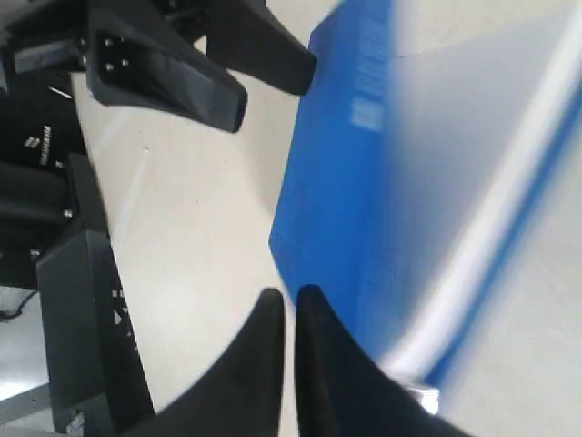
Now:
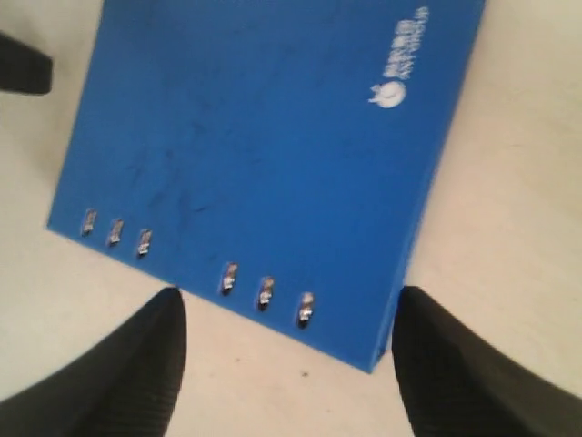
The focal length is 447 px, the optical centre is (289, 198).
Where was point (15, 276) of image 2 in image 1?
[231, 269]
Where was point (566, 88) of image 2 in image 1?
out of view
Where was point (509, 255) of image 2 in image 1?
out of view
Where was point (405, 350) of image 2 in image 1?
on the gripper
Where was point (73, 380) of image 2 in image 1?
on the gripper
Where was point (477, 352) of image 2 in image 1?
on the gripper
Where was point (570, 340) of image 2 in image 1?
out of view
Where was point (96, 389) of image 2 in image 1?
on the gripper
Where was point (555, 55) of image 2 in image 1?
out of view
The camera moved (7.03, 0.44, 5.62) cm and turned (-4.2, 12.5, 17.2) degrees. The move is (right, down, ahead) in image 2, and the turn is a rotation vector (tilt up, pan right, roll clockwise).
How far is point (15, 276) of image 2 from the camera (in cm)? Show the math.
Same point in image 1: (231, 269)
Lens distortion: small
With the camera's turn undone = (231, 269) rotated by (4.2, -12.5, -17.2) degrees = (150, 268)
Parallax in x = 150 − 15 = 135 px
Pixels from centre = 150 − 289 = -139 px
Depth = (focal length × move right − pixels from centre × move ahead) ÷ parallax = (447 × 7.03 − (-139) × 5.62) ÷ 135 = (3142.41 − (-781.18)) ÷ 135 = 3923.59 ÷ 135 = 29.1 cm
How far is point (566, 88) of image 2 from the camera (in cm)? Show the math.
Same point in image 1: out of view, so can't triangulate
Depth by eye ≈ 15.8 cm
